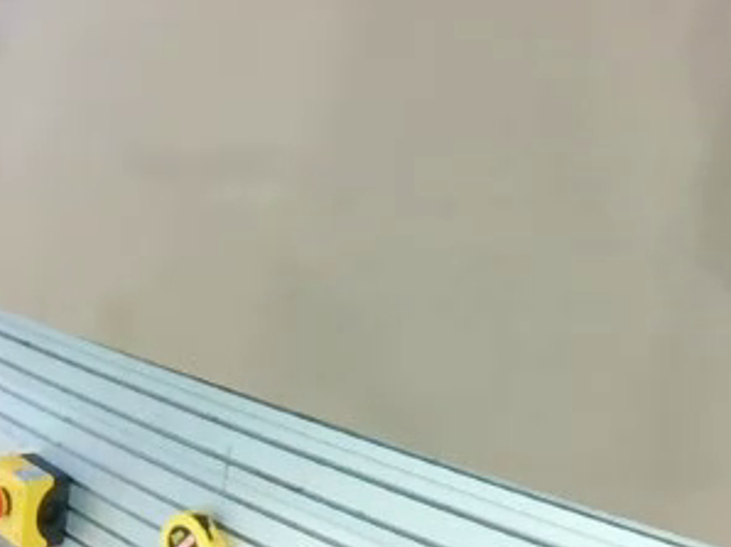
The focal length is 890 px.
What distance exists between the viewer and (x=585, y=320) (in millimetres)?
419

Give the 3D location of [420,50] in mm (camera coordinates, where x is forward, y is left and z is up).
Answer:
(477, -30, 122)

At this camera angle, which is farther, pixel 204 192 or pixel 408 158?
pixel 204 192

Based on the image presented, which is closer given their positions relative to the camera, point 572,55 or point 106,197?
point 572,55

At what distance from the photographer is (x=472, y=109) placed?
458 millimetres

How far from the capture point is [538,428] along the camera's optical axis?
1.417 feet

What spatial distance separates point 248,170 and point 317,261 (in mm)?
78

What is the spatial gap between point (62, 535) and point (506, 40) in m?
0.699

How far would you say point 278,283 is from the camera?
53.1 centimetres

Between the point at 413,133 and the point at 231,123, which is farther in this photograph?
the point at 231,123

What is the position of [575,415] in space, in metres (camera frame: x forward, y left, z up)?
(0.421, -0.102, -0.068)

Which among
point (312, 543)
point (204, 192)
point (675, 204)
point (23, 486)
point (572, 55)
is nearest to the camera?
point (675, 204)

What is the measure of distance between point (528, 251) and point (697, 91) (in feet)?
0.376

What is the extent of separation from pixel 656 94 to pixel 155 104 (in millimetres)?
345

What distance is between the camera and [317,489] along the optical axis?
2.240 feet

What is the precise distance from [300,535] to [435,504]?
0.438 feet

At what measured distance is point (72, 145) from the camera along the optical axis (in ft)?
2.147

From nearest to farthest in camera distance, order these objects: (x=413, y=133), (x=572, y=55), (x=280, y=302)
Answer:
(x=572, y=55)
(x=413, y=133)
(x=280, y=302)

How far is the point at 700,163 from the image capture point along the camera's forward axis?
38.8cm

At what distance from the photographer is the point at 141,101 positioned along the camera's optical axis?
608 millimetres

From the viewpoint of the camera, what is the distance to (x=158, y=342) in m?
0.592

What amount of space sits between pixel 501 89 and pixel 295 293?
170mm

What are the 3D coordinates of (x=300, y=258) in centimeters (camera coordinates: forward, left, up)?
(52.1, 3.8, 0.9)
